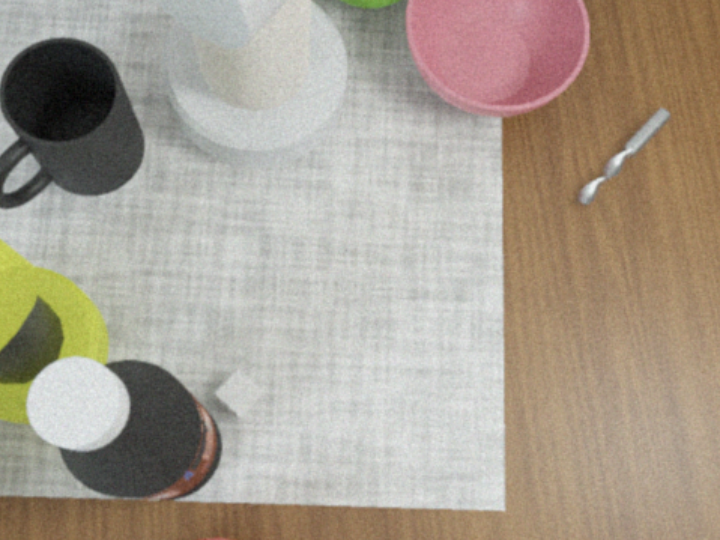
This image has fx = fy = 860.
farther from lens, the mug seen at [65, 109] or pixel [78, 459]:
the mug seen at [65, 109]
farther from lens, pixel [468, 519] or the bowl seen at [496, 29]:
the bowl seen at [496, 29]
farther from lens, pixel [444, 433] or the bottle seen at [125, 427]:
pixel [444, 433]
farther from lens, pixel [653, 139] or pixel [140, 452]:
pixel [653, 139]
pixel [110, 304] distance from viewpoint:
529 mm
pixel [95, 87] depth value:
541 mm
